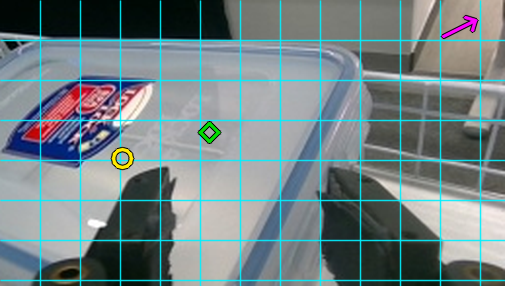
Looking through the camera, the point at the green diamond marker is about 15.3 cm away.
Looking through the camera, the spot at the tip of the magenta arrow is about 181.3 cm away.
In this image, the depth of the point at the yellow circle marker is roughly 15.2 cm.
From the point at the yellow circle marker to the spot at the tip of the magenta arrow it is 196.2 cm.
